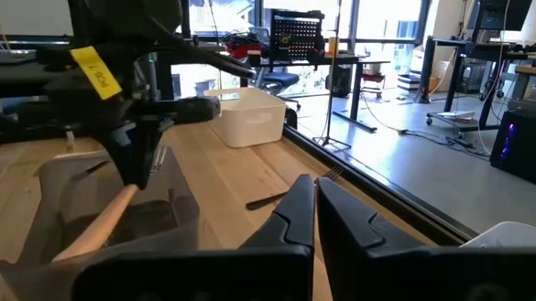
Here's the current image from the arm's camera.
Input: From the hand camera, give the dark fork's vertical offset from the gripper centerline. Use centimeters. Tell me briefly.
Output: A correction of 18.1 cm down.
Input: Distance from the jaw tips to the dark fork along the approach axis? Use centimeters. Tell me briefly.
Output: Approx. 26.1 cm.
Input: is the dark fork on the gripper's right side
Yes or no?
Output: no
